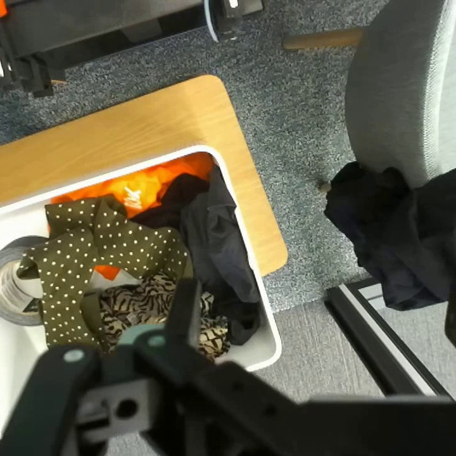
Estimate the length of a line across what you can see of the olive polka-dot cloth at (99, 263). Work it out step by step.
Actual span ≈ 18.2 cm
Edges: (42, 288), (177, 230)
Span in the image = √((177 − 42)² + (288 − 230)²) = 147 px
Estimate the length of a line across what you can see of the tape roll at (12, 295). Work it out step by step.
Actual span ≈ 11.1 cm
Edges: (8, 320), (14, 241)
Span in the image = √((14 − 8)² + (320 − 241)²) = 79 px
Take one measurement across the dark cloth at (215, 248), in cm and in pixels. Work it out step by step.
Actual span ≈ 20.4 cm
Edges: (201, 193), (241, 343)
Span in the image = √((241 − 201)² + (343 − 193)²) = 155 px
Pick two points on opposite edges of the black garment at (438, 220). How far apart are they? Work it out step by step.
Actual span ≈ 14.5 cm
Edges: (438, 176), (439, 301)
Span in the image = √((439 − 438)² + (301 − 176)²) = 125 px
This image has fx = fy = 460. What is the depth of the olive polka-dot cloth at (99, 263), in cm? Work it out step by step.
Distance from the camera = focal length × actual span / span in the image = 460 × 18.2 / 147 = 57.0 cm
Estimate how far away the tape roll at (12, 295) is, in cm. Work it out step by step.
Distance from the camera = focal length × actual span / span in the image = 460 × 11.1 / 79 = 64.6 cm
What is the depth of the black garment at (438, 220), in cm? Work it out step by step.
Distance from the camera = focal length × actual span / span in the image = 460 × 14.5 / 125 = 53.4 cm
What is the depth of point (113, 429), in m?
0.113
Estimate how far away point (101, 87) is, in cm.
123.6
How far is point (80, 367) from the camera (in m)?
0.102
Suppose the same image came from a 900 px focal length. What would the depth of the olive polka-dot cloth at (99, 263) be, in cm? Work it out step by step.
Distance from the camera = focal length × actual span / span in the image = 900 × 18.2 / 147 = 111.4 cm
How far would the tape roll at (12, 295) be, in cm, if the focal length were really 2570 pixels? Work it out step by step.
Distance from the camera = focal length × actual span / span in the image = 2570 × 11.1 / 79 = 361.1 cm
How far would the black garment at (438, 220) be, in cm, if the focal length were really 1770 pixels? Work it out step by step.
Distance from the camera = focal length × actual span / span in the image = 1770 × 14.5 / 125 = 205.3 cm
